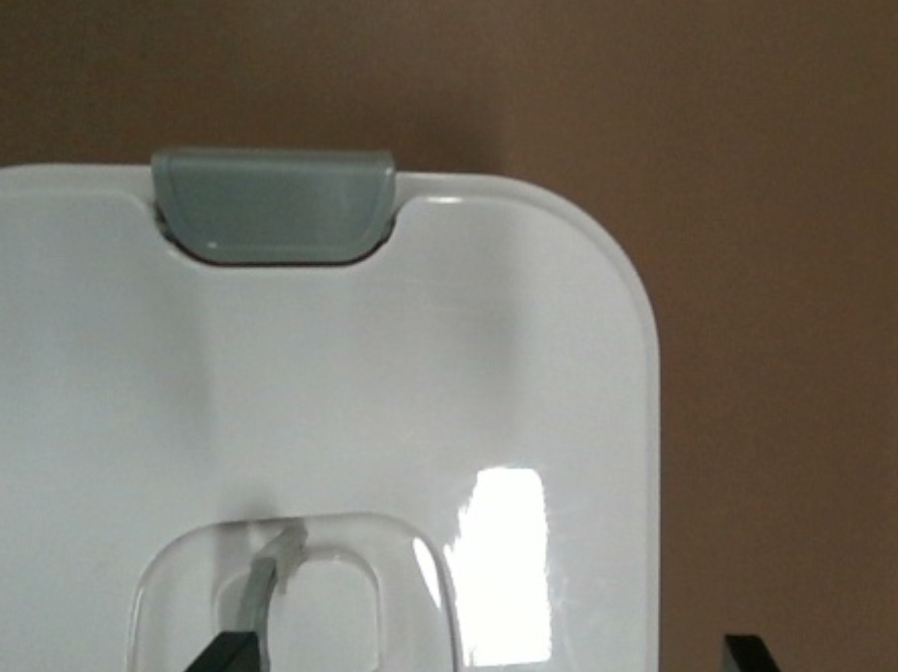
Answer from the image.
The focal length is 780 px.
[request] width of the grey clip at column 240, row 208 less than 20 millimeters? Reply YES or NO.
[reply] NO
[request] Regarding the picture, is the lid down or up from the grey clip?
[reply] down
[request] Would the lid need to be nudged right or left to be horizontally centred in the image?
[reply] right
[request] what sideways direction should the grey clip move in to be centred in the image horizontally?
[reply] right
